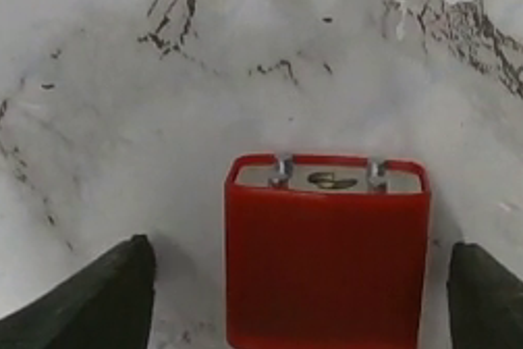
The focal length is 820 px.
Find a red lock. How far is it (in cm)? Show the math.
Pixel: (322, 227)
Edges: (227, 254), (424, 260)
Size in the image = √((424 − 227)² + (260 − 254)²) = 197 px
True size ≈ 3.4 cm
Distance = focal length × true size ÷ size in the image = 820 × 3.4 ÷ 197 = 14.2 cm
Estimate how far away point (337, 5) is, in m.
0.141
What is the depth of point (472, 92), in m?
0.145
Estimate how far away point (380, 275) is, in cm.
13.9
